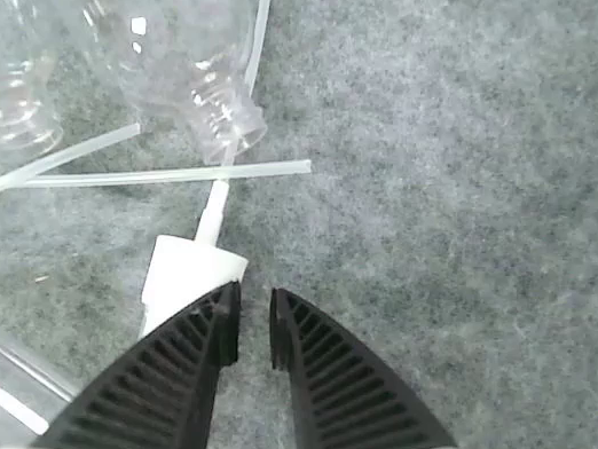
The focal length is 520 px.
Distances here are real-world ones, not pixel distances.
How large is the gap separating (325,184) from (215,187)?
31 mm

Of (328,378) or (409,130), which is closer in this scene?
(328,378)

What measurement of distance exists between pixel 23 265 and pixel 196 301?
0.197 feet

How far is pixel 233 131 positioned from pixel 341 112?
3.2 cm

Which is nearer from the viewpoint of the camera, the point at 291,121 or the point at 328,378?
the point at 328,378

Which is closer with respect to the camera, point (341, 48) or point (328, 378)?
point (328, 378)

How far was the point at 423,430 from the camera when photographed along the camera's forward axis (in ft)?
0.28

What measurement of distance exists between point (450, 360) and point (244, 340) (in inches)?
2.23

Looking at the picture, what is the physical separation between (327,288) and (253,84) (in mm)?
63

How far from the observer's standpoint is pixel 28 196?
0.482 ft

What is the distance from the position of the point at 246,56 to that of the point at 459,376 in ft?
0.35

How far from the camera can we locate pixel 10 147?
5.89 inches

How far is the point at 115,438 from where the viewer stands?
0.08 m

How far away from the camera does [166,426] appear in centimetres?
8.8

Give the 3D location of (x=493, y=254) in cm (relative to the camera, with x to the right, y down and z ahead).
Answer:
(5.4, 0.8, 14.5)

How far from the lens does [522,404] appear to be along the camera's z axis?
0.14 m

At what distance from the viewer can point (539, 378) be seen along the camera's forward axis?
140mm

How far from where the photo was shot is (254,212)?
147mm

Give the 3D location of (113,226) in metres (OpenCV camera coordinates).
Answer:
(-0.052, 0.000, 0.146)

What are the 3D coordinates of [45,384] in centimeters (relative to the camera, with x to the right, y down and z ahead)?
(-7.0, 4.4, 14.3)

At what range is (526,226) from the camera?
5.73 inches
